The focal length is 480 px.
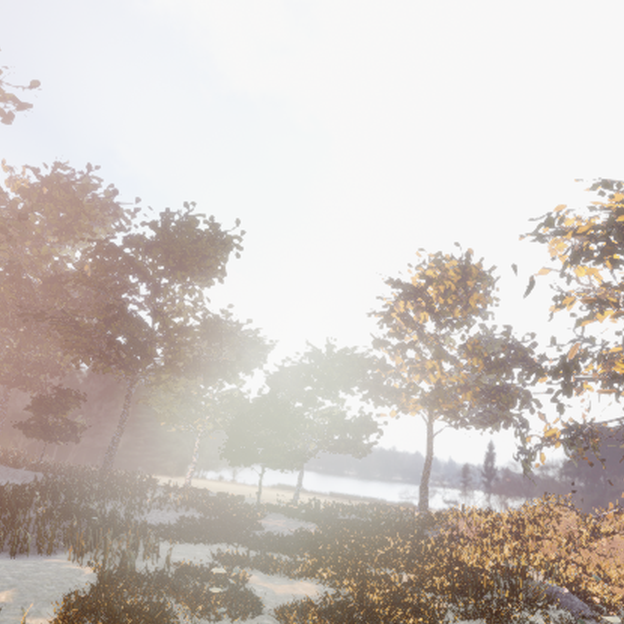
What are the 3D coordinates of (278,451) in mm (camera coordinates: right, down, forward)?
(-2680, 11342, 38265)

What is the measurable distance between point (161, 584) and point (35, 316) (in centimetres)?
3399

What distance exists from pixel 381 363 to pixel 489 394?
12.3m

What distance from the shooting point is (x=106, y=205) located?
61605 millimetres

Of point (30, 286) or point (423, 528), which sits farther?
point (30, 286)

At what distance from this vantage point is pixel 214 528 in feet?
87.1

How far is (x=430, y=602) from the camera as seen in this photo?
58.0 ft

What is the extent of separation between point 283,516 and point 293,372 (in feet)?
67.7

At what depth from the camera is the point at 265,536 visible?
1081 inches

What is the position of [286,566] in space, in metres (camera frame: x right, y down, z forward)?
(-1.06, 10.47, 19.37)

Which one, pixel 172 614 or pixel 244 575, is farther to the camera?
pixel 244 575

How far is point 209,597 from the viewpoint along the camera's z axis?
14.5 meters

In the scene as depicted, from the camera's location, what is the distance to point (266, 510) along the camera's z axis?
1523 inches

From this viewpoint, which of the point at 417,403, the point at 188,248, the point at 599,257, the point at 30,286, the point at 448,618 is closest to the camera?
the point at 448,618

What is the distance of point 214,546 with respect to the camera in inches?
894

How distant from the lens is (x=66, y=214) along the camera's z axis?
2287 inches

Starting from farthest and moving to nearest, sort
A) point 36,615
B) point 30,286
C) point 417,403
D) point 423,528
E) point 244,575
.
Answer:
1. point 417,403
2. point 30,286
3. point 423,528
4. point 244,575
5. point 36,615

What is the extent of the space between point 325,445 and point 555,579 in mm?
30204

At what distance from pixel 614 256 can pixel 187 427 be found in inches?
2030

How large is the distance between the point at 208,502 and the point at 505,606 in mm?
23302

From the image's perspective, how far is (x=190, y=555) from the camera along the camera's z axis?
20.2 m

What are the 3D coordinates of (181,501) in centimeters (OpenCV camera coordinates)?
(-941, 1369, 3394)

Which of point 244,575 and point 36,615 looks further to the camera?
point 244,575
